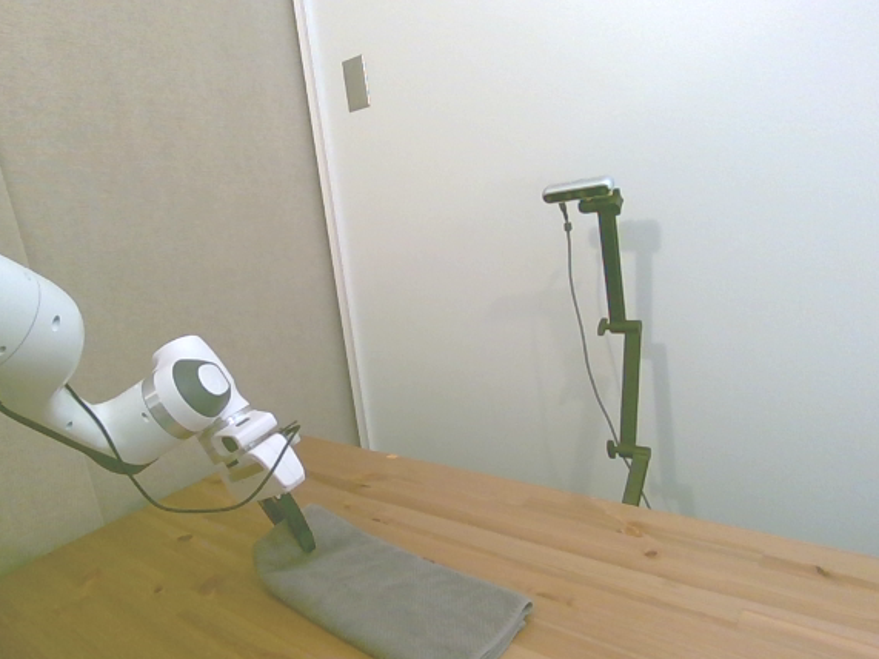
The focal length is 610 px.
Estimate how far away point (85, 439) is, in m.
0.71
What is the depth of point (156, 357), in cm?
83.3
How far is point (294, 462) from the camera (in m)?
0.81
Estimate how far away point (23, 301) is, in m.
0.53
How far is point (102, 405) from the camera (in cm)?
76.7
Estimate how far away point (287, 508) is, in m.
0.85
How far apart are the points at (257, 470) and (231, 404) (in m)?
0.10
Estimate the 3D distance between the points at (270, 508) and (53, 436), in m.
0.32
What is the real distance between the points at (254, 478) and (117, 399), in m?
0.21
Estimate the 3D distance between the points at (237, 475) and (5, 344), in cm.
42.6
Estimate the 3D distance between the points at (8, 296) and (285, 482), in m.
0.39
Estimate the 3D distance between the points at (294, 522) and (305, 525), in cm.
1.8
